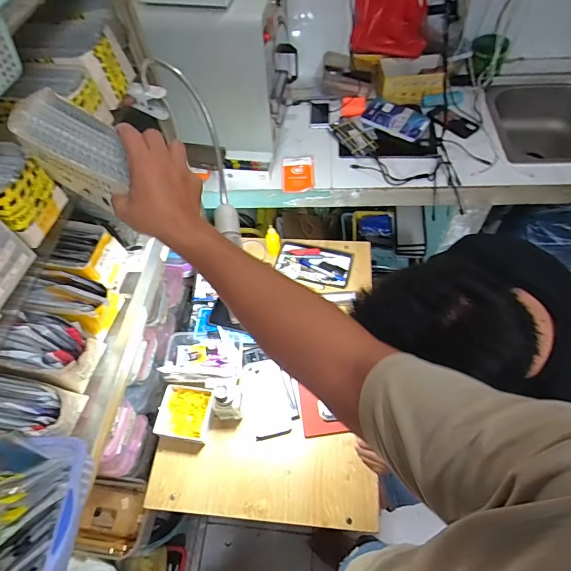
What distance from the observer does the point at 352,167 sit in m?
1.010

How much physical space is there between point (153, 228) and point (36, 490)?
16.29 inches

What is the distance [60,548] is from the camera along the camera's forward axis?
461mm

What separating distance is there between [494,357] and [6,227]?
577 mm

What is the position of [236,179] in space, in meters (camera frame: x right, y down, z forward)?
(-0.128, -0.281, 1.012)

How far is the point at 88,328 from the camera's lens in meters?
0.640

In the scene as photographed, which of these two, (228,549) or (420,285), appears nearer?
(420,285)

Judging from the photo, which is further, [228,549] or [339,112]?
[228,549]

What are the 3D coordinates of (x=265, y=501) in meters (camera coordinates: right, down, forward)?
(-0.037, 0.406, 0.720)

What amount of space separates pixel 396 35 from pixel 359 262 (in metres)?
0.617

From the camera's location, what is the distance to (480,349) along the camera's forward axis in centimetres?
40.1

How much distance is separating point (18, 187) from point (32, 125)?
7.6 centimetres

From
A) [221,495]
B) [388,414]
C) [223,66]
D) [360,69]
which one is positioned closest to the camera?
[388,414]

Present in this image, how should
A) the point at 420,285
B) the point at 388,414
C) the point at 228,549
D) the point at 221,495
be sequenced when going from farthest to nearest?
the point at 228,549, the point at 221,495, the point at 420,285, the point at 388,414

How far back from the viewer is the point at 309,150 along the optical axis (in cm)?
104.7

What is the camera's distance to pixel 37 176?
49.1 centimetres

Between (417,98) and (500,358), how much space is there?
35.02 inches

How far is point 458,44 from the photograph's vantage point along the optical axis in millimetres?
1007

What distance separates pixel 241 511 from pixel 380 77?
43.50 inches

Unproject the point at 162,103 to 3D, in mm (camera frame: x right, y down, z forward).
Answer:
(-226, -332, 701)

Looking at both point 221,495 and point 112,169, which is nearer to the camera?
point 112,169

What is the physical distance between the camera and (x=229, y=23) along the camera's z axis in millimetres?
775

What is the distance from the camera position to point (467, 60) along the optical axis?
101.0 centimetres
